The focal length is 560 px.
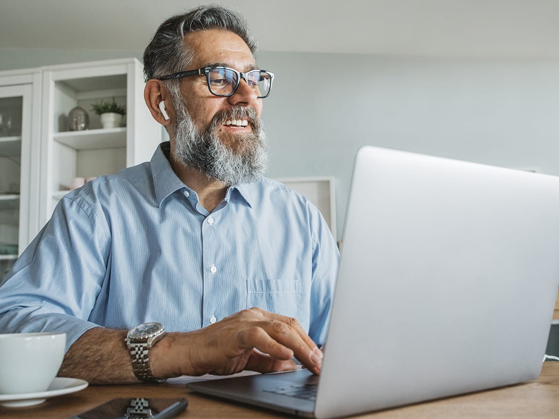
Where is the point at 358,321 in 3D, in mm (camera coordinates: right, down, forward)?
(72, 102, 513)

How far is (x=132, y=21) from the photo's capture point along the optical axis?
123 inches

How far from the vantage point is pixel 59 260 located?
115cm

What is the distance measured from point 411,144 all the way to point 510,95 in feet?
2.01

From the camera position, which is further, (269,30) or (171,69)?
(269,30)

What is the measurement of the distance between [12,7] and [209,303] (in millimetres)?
2601

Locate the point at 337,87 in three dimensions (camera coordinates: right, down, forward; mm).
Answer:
(342, -713, 3277)

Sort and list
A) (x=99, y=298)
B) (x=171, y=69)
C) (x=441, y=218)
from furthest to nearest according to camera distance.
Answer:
(x=171, y=69)
(x=99, y=298)
(x=441, y=218)

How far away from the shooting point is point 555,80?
10.2 ft

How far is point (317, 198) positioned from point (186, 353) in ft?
7.95

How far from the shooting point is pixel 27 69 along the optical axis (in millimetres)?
3284

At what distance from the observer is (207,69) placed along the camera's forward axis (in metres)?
1.39

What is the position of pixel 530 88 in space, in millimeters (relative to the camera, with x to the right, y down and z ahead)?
(1399, -673, 3119)

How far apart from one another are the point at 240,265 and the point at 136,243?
238 mm

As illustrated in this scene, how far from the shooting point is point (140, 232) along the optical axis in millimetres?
1268

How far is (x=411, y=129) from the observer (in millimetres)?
3185

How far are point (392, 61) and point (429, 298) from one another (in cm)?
290

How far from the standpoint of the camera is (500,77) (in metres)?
3.14

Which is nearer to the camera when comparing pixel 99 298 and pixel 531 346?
pixel 531 346

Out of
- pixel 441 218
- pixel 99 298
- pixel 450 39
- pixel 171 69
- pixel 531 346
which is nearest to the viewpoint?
pixel 441 218

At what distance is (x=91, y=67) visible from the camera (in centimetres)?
320

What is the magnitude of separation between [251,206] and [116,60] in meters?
2.14
